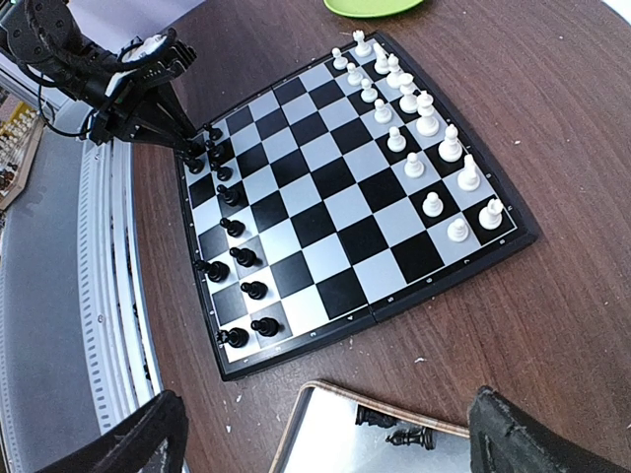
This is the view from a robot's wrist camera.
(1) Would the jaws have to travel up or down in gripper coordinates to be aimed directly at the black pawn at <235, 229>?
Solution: down
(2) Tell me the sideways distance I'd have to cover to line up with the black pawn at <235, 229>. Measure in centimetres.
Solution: left: 7.9 cm
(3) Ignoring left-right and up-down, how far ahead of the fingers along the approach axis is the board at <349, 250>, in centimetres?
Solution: about 17.2 cm
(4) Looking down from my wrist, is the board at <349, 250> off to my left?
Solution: no
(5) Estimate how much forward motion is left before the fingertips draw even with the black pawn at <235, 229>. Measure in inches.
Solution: about 8.2 in
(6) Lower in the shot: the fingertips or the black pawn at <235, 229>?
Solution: the fingertips
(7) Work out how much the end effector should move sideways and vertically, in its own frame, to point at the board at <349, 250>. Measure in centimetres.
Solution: right: 2.0 cm; down: 3.0 cm
